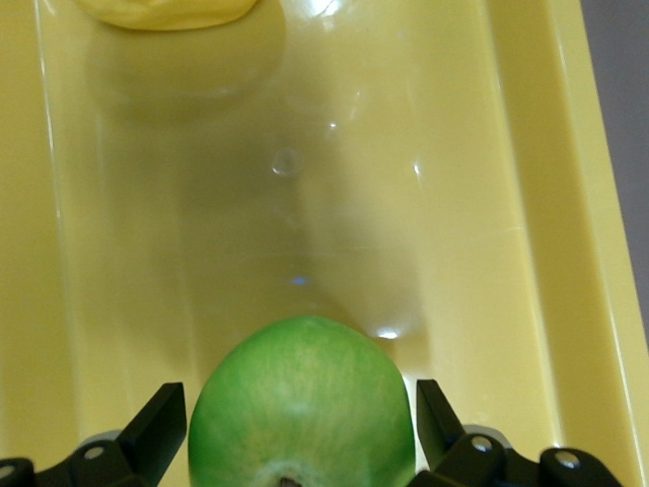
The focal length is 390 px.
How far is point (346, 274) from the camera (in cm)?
17.9
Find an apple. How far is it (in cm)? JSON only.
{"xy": [305, 408], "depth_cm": 10.8}
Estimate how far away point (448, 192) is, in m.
0.18
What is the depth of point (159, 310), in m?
0.17
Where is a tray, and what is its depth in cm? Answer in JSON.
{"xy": [386, 167], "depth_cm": 18.4}
